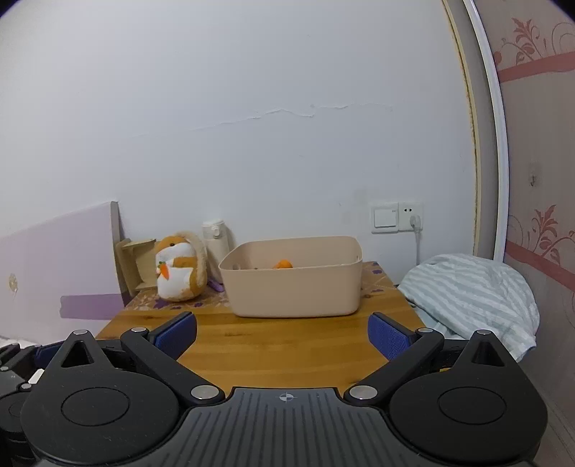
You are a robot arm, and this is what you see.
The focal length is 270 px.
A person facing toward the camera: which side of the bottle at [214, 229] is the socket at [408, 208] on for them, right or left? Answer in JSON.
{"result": "left"}
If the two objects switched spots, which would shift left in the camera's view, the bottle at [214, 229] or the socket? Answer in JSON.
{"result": "the socket"}
